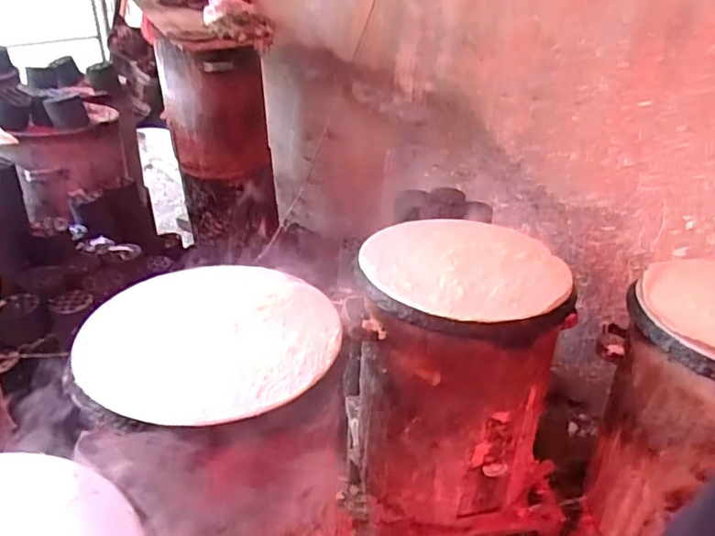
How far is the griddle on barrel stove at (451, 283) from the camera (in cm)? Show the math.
Edges: (356, 258), (575, 298)
Physical span ≈ 40.6 cm
Span in the image = √((575 - 356)² + (298 - 258)²) = 223 px
Focal length ≈ 580 px
Distance = focal length · physical span / span in the image = 580 · 40.6 / 223 = 105.6 cm
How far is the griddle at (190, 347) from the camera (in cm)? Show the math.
Edges: (70, 349), (341, 349)
Physical span ≈ 40.0 cm
Span in the image = 341 - 70 = 271 px
Distance = focal length · physical span / span in the image = 580 · 40.0 / 271 = 85.6 cm
